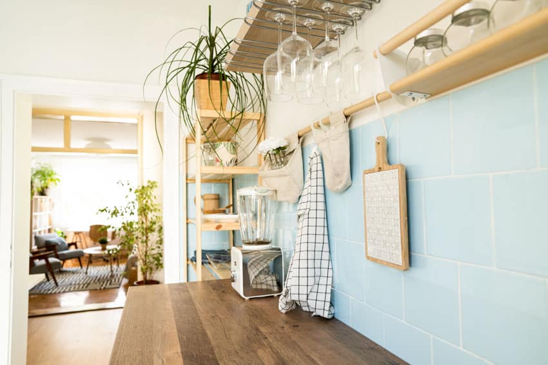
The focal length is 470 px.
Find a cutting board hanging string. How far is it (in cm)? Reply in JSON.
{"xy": [381, 117], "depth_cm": 121.2}
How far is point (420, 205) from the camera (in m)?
1.12
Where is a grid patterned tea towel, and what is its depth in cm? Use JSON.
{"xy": [310, 250], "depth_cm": 148.3}
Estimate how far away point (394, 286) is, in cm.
120.9
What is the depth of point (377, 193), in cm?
122.1
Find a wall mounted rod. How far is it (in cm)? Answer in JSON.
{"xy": [349, 111], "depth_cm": 132.6}
